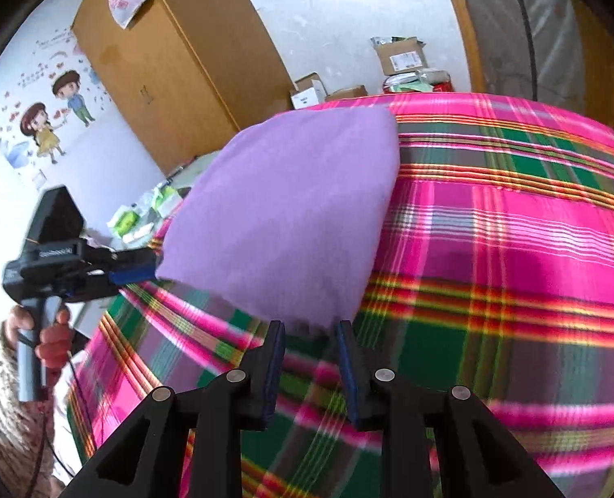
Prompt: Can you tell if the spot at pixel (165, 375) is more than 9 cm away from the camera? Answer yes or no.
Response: yes

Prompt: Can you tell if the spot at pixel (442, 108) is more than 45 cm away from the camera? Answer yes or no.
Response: no

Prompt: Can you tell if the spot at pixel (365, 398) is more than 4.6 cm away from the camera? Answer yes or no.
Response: yes

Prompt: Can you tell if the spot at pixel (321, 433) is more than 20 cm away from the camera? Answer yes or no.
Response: no

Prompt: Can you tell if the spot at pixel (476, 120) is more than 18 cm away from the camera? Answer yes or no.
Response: yes

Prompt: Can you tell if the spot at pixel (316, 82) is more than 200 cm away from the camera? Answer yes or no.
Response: no

